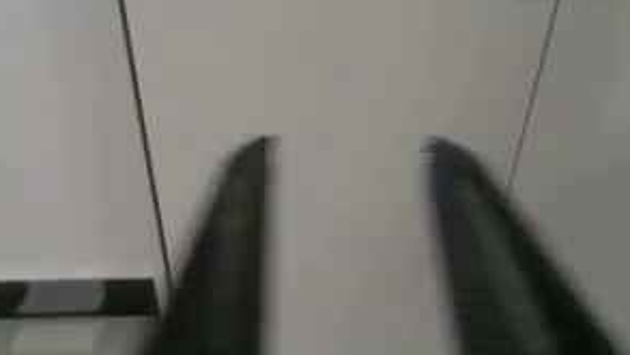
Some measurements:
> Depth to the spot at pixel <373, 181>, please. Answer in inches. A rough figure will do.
~15 inches
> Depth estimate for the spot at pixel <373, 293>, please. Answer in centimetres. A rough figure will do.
~43 centimetres
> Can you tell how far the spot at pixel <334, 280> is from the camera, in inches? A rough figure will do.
~17 inches
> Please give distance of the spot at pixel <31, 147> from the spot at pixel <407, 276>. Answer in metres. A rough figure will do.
~0.33 metres
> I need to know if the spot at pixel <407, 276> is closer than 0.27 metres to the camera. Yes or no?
No
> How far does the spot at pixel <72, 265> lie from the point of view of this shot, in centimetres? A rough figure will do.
~63 centimetres
